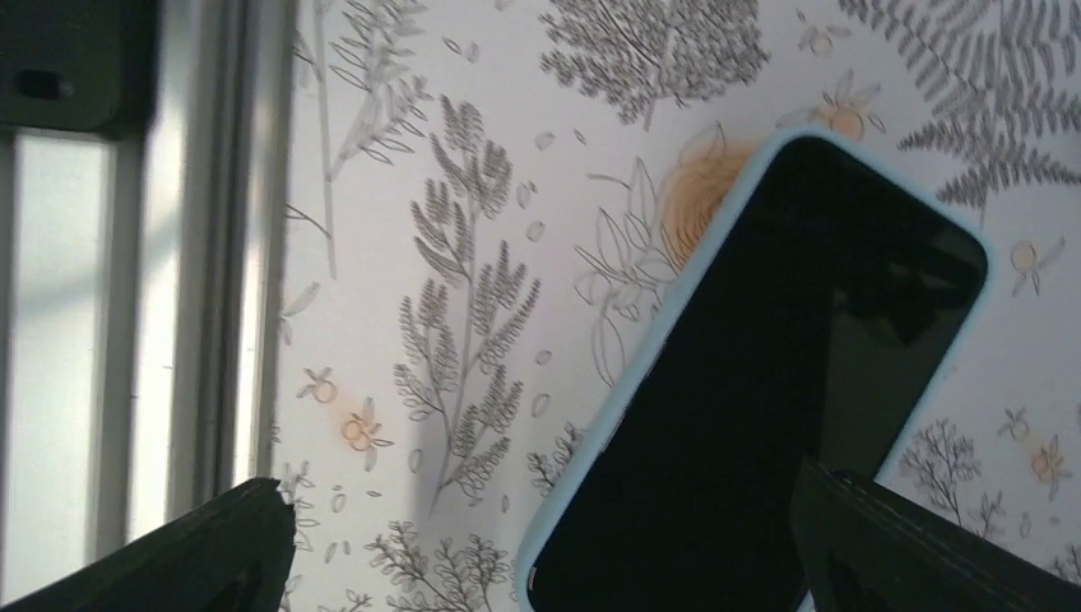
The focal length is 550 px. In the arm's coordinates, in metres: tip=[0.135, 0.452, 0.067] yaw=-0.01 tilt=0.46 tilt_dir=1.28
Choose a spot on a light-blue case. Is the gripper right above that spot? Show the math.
Light-blue case: pixel (602, 427)
Spot straight below the gripper: (529, 432)
Gap right in the image: about 0.020 m
Gap up in the image: about 0.001 m
Image right, in the arm's axes = (cos(yaw), sin(yaw)) = (cos(-0.01), sin(-0.01)) = (1.000, -0.010)
Image up, in the arm's axes = (-sin(yaw), cos(yaw)) = (0.010, 1.000)
Move = gap right * image right + gap up * image up = 0.020 * (1.000, -0.010) + 0.001 * (0.010, 1.000) = (0.020, 0.001) m
Goal = tip + move = (0.135, 0.452) + (0.020, 0.001) = (0.155, 0.453) m
Distance to move = sqrt(0.020^2 + 0.001^2) = 0.02002 m
Lined up (within 0.02 m)? 0.02002 >= 0.02, so no
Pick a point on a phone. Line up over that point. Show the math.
Phone: pixel (824, 296)
Spot straight below the gripper: (529, 432)
Gap right in the image: about 0.081 m
Gap up in the image: about 0.037 m
Image right, in the arm's axes = (cos(yaw), sin(yaw)) = (cos(-0.01), sin(-0.01)) = (1.000, -0.010)
Image up, in the arm's axes = (-sin(yaw), cos(yaw)) = (0.010, 1.000)
Move = gap right * image right + gap up * image up = 0.081 * (1.000, -0.010) + 0.037 * (0.010, 1.000) = (0.081, 0.036) m
Goal = tip + move = (0.135, 0.452) + (0.081, 0.036) = (0.216, 0.488) m
Distance to move = sqrt(0.081^2 + 0.036^2) = 0.089 m
Lined up to begin with (within 0.02 m)? 0.089 >= 0.02, so no
